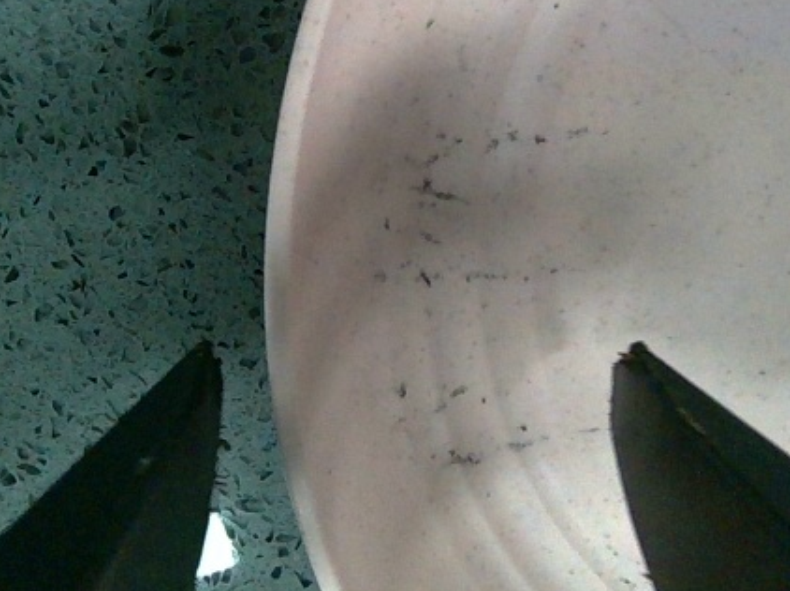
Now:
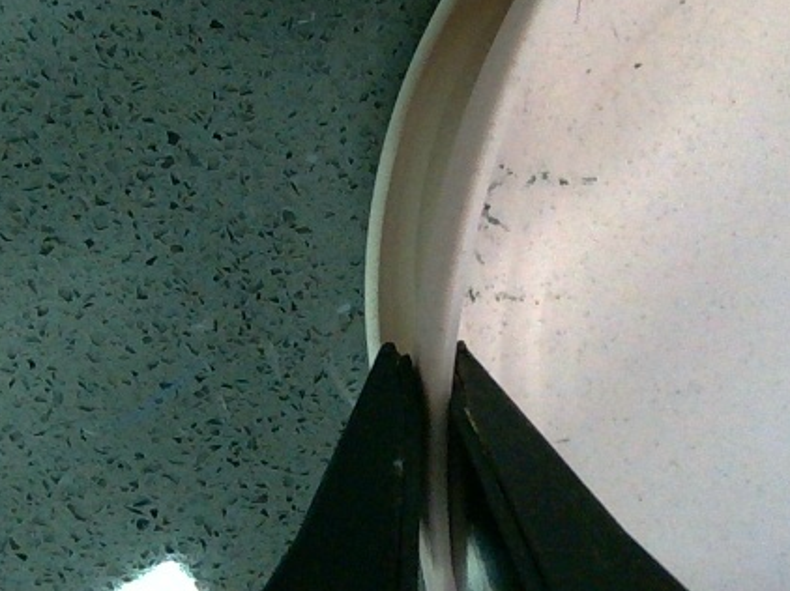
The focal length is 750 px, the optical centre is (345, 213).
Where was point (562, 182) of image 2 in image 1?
moved
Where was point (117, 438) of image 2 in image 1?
out of view
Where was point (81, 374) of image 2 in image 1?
out of view
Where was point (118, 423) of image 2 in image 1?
out of view
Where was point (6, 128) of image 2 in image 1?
out of view
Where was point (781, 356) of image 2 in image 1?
out of view
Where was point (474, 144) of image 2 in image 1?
moved
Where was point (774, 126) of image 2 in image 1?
out of view
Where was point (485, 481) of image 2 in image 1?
on the gripper
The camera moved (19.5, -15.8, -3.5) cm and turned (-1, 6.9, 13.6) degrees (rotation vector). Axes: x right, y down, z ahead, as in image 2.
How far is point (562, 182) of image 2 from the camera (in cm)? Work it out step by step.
In image 1: it moved, so can't triangulate
Depth ≈ 12.3 cm
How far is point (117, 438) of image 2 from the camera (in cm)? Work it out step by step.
In image 1: out of view, so can't triangulate
Depth ≈ 16.3 cm
